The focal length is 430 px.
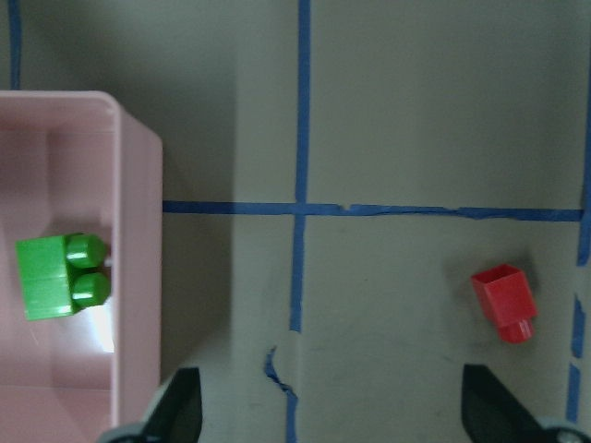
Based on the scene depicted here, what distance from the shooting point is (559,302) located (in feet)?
1.180

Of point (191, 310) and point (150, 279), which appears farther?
point (191, 310)

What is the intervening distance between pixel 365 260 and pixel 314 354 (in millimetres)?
92

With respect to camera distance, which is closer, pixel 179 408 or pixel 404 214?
pixel 179 408

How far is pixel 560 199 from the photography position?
0.354m

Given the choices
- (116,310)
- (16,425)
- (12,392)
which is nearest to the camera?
(116,310)

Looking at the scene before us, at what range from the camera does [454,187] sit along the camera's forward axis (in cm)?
35.5

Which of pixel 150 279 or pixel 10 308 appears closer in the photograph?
pixel 150 279

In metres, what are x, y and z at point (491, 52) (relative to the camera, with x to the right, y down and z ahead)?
(0.157, -0.137, 0.347)

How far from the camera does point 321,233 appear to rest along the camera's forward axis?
1.181 ft

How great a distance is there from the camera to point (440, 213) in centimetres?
35.7

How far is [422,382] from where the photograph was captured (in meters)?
0.367

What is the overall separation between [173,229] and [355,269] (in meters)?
0.158

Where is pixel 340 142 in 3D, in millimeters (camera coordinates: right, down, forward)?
(35, -65, 355)

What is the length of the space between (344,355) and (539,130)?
24.7 cm

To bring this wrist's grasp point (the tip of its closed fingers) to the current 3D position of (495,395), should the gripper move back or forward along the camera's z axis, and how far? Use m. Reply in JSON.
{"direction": "back", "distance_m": 0.038}

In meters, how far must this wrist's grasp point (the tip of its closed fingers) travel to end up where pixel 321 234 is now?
0.205

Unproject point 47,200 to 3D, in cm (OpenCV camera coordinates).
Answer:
(-21.0, -1.8, 36.0)

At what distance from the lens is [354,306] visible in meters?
0.364

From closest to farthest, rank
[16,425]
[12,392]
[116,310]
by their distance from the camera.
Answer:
[116,310]
[16,425]
[12,392]

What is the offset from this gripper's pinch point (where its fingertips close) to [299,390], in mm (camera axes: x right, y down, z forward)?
(-10, 88, 209)

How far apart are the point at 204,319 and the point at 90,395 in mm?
115

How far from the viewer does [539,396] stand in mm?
366

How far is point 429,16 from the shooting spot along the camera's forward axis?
34.6cm

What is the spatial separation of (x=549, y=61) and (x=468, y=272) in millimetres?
184

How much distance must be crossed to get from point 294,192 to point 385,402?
19.7 cm

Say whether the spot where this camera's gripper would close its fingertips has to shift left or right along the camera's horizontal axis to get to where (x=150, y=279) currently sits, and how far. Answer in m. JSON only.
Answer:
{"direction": "left", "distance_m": 0.125}
